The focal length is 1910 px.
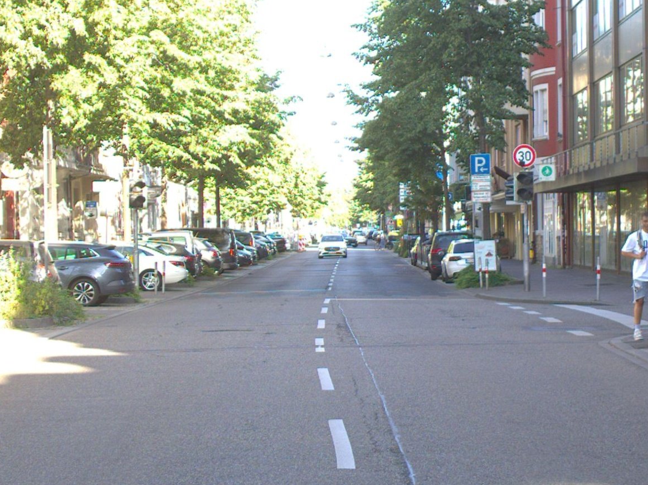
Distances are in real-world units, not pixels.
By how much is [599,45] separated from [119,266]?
97.3 ft

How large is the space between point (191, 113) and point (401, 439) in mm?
44423

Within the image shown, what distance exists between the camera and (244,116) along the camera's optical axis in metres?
72.4

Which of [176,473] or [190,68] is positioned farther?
[190,68]

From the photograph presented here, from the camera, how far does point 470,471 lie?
12.2m

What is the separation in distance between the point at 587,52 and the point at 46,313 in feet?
134

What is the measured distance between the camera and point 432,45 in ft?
188

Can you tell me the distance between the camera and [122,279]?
42.3 metres

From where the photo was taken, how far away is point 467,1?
189 feet

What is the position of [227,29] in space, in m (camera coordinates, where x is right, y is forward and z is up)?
(-2.95, 58.30, 6.46)

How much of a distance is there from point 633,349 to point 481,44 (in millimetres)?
35627

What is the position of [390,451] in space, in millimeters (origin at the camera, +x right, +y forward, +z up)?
(454, 13056, -1427)

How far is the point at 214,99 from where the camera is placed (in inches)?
2400

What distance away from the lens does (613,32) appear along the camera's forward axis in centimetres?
6337

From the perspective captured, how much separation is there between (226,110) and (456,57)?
7.75 meters

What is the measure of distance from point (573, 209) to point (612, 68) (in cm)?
1275

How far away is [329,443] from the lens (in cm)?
1365

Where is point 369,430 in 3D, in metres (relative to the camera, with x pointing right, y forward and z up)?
(0.34, 14.34, -1.41)

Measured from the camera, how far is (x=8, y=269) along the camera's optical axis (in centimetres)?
3197
